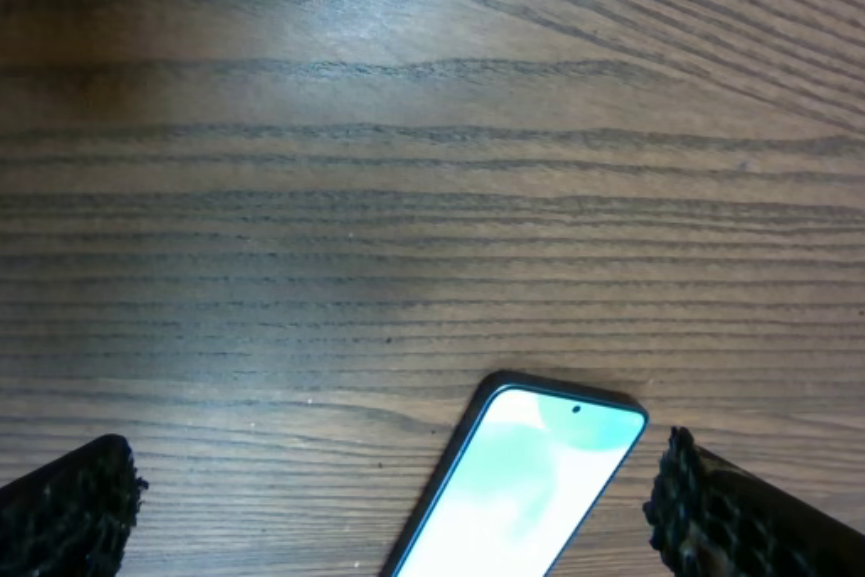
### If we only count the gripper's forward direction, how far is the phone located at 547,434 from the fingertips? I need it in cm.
8.6 centimetres

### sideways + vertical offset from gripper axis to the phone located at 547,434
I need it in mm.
right by 54 millimetres / down by 71 millimetres

